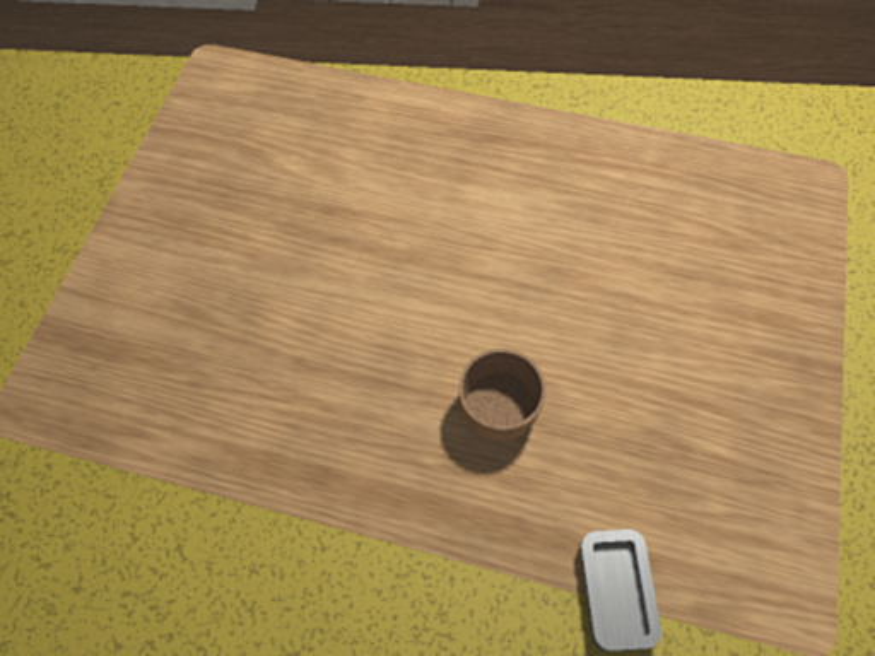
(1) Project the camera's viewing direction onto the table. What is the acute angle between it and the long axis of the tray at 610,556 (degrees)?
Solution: 2
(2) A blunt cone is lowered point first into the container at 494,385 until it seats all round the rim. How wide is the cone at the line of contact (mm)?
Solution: 57
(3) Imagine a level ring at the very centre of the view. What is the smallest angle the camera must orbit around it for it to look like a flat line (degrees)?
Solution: 63
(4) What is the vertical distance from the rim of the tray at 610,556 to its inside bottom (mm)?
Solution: 8
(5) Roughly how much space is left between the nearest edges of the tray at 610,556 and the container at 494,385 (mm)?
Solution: 83
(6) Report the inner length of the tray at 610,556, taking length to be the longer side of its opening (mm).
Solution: 61
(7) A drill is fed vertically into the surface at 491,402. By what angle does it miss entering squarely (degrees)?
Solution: 0
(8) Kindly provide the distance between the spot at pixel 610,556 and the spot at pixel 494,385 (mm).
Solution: 148
